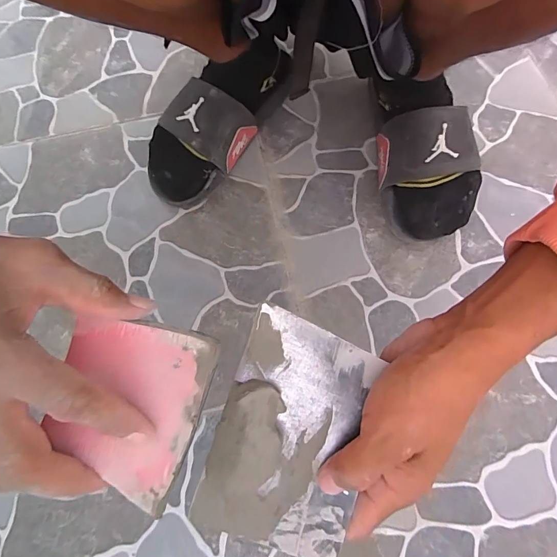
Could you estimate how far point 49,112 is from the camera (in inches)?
22.08

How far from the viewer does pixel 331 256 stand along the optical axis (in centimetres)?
46.4

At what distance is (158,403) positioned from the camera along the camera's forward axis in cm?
22.8

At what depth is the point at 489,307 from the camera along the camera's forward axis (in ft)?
0.72

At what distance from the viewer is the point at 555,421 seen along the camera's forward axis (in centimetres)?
38.9

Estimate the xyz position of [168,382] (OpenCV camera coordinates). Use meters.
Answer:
(-0.062, 0.058, 0.227)

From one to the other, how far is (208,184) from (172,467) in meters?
0.34

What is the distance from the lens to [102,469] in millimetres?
223

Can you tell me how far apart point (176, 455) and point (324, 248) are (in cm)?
29.9

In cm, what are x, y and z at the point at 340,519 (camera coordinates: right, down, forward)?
(3.7, 14.1, 23.8)

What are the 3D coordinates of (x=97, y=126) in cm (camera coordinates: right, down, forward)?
(-25.2, -21.4, 54.4)

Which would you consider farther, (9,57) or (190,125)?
(9,57)

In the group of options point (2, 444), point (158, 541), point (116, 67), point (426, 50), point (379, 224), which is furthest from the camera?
point (116, 67)

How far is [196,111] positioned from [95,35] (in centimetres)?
29.6

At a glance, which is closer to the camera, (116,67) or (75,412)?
(75,412)

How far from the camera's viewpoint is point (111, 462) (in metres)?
0.22

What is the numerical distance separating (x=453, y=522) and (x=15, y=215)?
0.60m

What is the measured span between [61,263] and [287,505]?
19.0 cm

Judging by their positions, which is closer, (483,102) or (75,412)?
(75,412)

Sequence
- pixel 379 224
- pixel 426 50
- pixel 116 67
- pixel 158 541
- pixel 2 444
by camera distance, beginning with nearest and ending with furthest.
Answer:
1. pixel 2 444
2. pixel 426 50
3. pixel 158 541
4. pixel 379 224
5. pixel 116 67

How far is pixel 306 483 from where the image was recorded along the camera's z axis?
24.5 cm

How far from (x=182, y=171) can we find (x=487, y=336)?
0.38 m

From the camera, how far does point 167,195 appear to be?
467 millimetres
